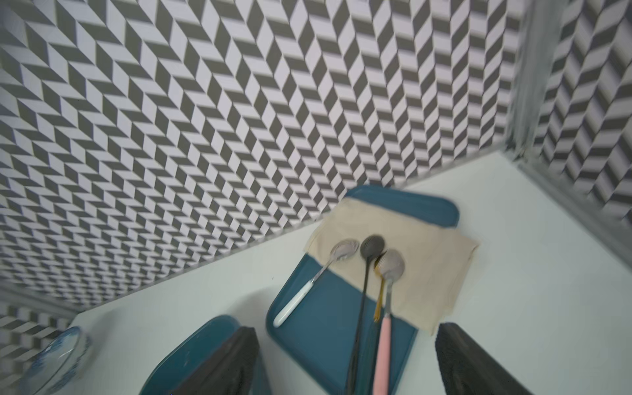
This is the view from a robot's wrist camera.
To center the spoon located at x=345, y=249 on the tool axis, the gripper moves 37mm right and 153mm down.
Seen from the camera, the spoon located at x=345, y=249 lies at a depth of 384mm.
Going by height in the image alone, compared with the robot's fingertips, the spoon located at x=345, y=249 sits higher.
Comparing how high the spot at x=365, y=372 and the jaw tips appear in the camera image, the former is lower.
